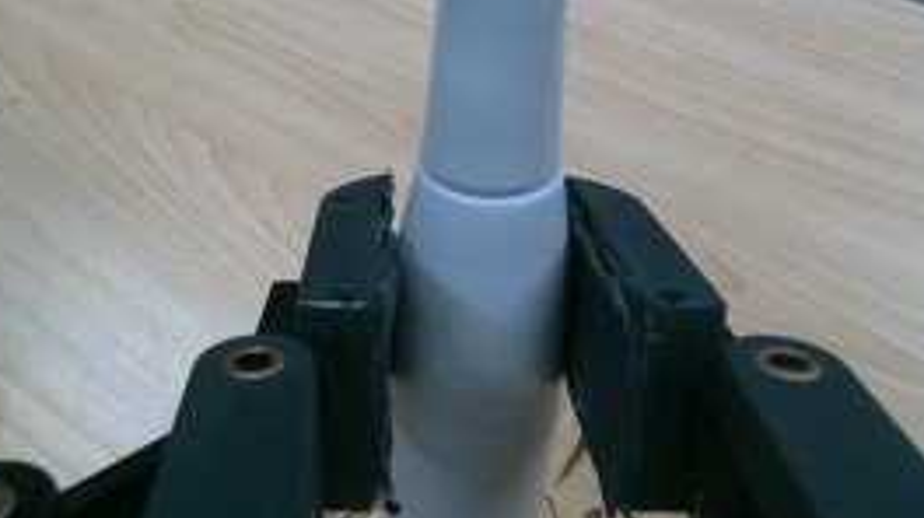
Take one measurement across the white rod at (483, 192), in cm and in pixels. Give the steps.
True size: about 1.9 cm
Opposite edges: (409, 189), (566, 196)
Size in pixels = sqrt((566 - 409)^2 + (196 - 189)^2) = 157 px
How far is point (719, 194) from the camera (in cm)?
27.0
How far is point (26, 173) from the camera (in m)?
0.276
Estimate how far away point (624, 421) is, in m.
0.077
